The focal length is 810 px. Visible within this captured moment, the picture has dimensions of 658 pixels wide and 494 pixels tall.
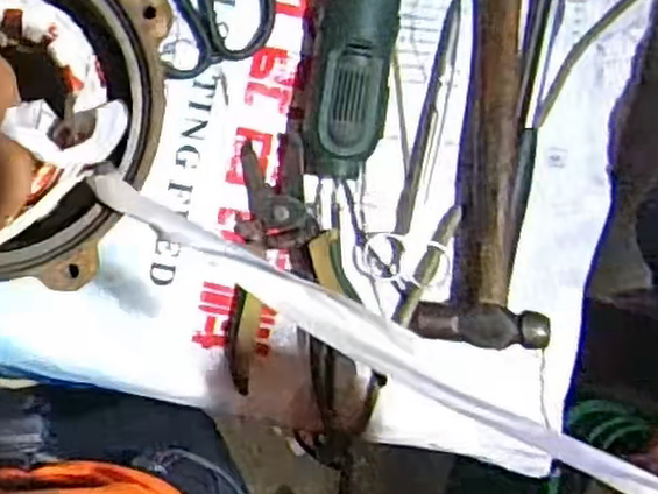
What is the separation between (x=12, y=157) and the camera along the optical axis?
275 mm

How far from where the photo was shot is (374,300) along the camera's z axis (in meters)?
0.55

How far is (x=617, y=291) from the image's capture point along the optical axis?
23.96 inches

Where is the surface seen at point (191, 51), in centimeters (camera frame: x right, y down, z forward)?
(-8.8, -12.5, 50.7)

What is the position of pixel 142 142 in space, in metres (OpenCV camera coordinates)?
(-0.075, -0.042, 0.319)

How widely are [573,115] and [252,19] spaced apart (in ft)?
0.72

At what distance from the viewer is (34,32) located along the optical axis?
1.059ft

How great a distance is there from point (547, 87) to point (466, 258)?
0.12 meters

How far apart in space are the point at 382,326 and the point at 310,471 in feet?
0.88

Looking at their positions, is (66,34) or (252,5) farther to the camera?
(252,5)

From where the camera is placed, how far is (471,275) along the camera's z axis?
0.54 m

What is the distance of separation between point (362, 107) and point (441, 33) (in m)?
0.09

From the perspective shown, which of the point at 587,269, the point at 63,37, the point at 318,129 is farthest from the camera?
the point at 587,269

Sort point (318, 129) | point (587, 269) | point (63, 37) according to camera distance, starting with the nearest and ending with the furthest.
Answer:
point (63, 37) < point (318, 129) < point (587, 269)

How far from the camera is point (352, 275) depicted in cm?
54.4

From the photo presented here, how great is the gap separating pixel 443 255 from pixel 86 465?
0.26m

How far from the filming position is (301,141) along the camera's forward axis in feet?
1.70

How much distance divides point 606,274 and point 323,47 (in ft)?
0.85

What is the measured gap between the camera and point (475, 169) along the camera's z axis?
54.7 cm

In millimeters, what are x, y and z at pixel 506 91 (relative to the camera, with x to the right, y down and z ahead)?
(108, -100, 542)

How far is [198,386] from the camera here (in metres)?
0.53

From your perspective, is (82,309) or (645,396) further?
(645,396)
